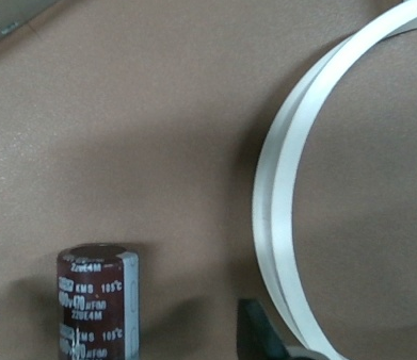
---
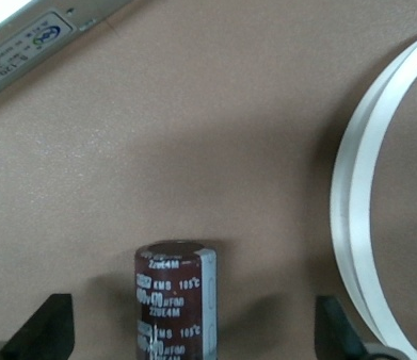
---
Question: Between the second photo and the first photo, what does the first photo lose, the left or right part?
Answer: left

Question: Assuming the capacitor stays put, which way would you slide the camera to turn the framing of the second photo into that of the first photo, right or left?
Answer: right

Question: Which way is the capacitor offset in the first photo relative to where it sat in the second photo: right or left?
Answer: left

